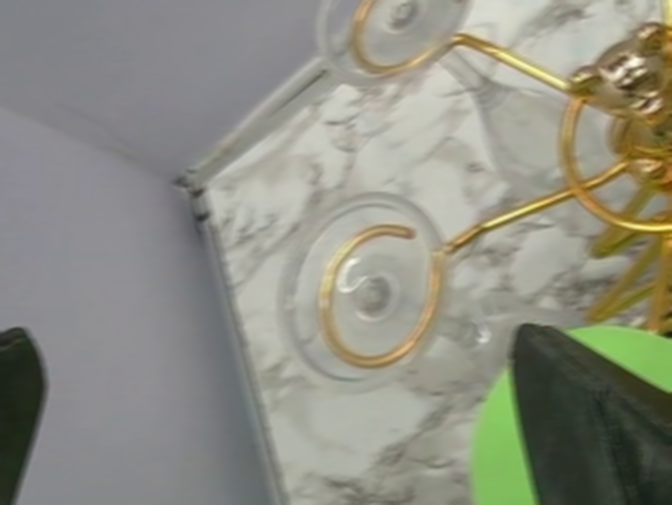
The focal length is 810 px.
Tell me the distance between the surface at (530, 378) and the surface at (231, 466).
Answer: about 57.6 cm
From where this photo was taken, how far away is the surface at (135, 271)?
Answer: about 71.8 cm
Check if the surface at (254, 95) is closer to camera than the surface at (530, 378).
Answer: no
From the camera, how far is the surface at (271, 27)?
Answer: about 72.1 cm
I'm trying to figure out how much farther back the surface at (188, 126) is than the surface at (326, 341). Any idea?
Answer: about 51.3 cm
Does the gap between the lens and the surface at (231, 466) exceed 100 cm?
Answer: no
